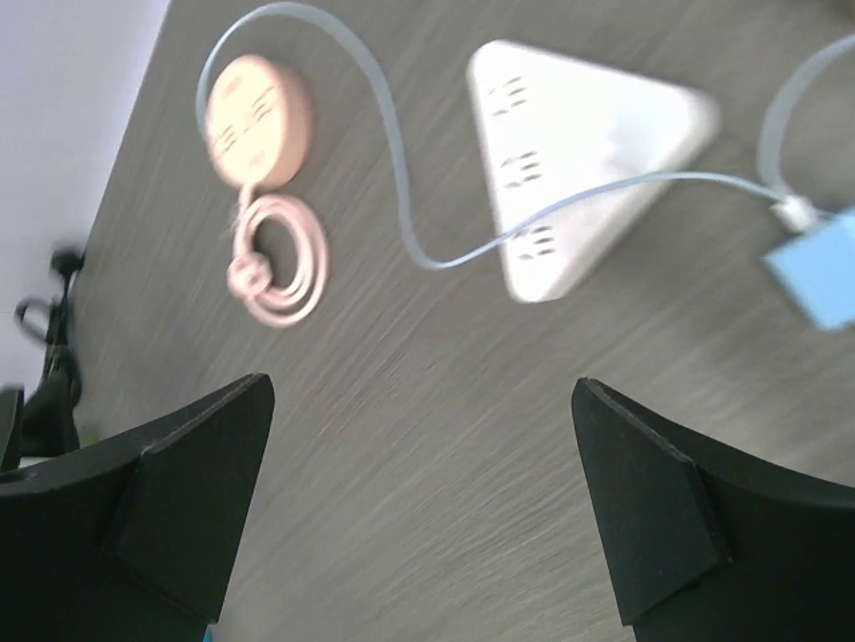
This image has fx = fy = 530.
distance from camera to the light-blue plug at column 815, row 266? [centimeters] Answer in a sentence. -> The depth is 22.5 cm.
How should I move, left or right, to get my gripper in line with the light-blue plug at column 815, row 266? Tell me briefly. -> Looks like right.
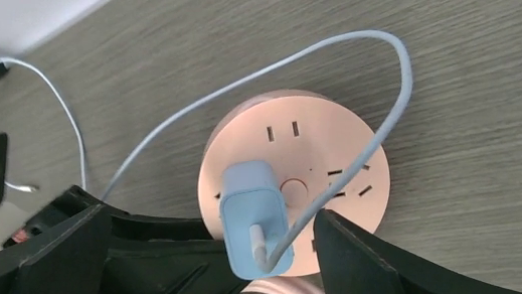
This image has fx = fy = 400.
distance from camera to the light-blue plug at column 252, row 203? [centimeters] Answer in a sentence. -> The depth is 16.5 cm.
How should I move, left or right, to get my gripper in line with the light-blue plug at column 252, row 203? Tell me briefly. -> Looks like right.
